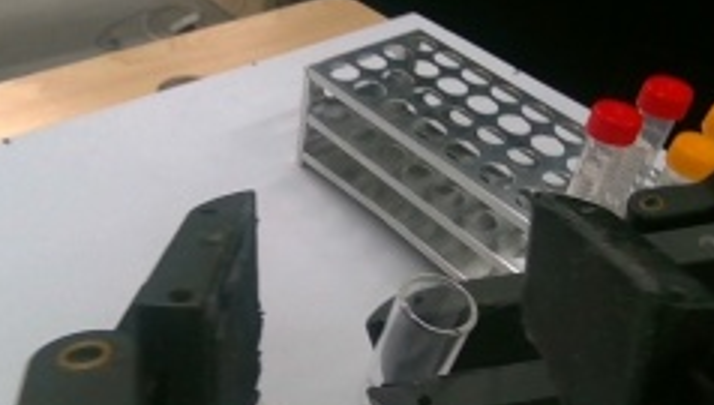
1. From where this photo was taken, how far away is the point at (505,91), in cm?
40.8 cm
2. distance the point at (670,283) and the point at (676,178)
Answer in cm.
23.3 cm
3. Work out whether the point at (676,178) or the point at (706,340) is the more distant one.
the point at (676,178)
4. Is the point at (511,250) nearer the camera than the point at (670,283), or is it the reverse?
the point at (670,283)
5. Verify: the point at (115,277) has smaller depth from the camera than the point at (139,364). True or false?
false
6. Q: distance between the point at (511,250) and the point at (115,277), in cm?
20.7 cm
